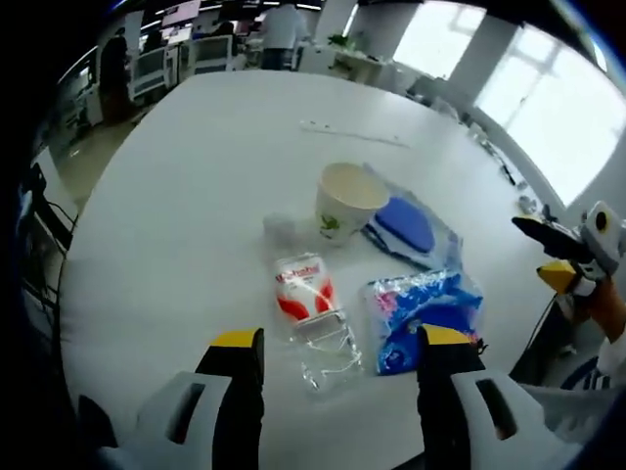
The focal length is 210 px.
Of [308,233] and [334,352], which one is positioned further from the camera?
[308,233]

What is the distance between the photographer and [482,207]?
17.71 inches

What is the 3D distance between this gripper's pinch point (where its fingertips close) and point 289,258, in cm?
6.9

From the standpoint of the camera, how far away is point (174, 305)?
0.530 feet

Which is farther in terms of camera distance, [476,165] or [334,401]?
[476,165]

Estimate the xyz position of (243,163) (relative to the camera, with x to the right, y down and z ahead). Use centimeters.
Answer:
(-14.3, -12.5, 29.1)

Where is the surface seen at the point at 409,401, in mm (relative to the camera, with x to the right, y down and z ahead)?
(85, 179, 171)

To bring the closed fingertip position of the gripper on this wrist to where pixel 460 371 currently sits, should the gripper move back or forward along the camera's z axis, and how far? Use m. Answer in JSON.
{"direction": "back", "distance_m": 0.071}

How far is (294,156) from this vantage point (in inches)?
13.01

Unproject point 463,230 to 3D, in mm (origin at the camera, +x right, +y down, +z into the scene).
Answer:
(259, -23, 358)

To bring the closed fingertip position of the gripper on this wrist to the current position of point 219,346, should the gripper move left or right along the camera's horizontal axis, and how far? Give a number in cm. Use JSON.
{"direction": "left", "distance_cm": 5.3}

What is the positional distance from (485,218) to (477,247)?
137mm

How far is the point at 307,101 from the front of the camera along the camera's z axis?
0.489 m

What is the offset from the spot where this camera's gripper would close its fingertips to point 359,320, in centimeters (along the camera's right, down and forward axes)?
(3.1, 3.4, 8.8)

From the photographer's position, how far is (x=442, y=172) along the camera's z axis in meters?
0.465

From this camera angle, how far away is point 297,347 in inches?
7.12

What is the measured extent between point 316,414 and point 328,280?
0.134 m

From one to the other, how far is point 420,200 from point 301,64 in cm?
281.2

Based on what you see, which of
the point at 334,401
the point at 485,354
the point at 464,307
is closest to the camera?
the point at 334,401

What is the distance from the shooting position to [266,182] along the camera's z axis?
0.281 metres

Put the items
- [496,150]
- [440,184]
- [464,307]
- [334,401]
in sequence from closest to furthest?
1. [334,401]
2. [464,307]
3. [440,184]
4. [496,150]

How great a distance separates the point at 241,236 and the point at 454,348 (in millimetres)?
229

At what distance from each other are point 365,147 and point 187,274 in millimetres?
401

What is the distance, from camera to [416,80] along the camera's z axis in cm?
192.6

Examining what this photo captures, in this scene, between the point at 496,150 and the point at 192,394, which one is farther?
the point at 496,150

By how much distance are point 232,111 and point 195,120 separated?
93mm

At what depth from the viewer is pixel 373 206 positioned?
8.12 inches
